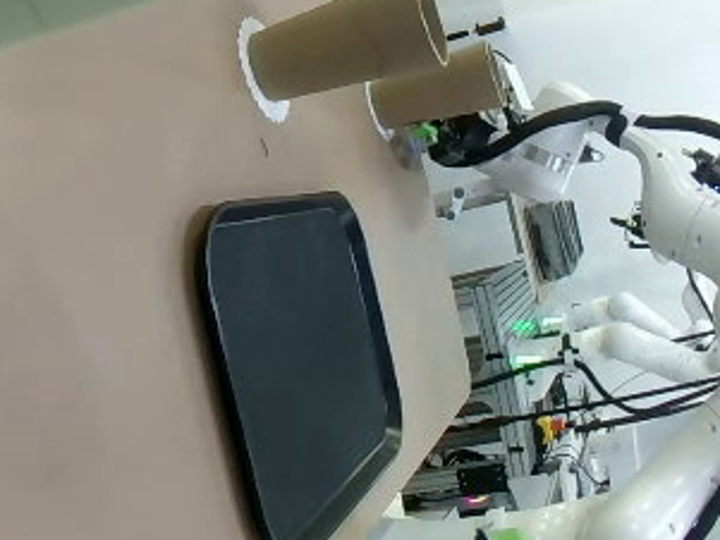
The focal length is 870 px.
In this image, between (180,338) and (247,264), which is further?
(247,264)

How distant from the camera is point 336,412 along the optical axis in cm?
74.4

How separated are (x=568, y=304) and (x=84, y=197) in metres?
2.837

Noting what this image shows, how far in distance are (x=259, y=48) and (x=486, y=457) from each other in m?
2.159

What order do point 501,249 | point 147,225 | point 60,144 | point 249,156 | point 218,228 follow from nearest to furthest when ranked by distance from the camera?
1. point 60,144
2. point 147,225
3. point 218,228
4. point 249,156
5. point 501,249

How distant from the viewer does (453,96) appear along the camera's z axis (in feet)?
3.485

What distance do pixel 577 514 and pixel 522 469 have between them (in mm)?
1729

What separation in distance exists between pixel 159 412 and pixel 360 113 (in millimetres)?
592

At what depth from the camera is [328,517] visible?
671 millimetres

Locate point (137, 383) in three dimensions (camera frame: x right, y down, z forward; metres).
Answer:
(-0.124, 0.064, 0.473)

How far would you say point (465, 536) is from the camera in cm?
110.9

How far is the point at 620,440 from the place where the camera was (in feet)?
9.511

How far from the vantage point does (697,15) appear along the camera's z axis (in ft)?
11.389

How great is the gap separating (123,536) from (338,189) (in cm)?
47.0

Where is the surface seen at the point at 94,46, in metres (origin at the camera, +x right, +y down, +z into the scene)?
(-0.159, -0.136, 0.495)

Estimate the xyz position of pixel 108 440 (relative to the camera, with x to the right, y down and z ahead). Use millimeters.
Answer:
(-131, 91, 438)

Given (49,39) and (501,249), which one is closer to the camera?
(49,39)

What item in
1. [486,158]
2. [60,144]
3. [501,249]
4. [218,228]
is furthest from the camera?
[501,249]

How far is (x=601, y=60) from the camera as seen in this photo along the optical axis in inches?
140.35

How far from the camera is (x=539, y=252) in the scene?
2.638 metres

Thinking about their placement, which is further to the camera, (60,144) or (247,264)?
(247,264)

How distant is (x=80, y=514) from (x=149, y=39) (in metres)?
0.321

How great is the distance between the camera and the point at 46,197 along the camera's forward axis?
0.426 metres
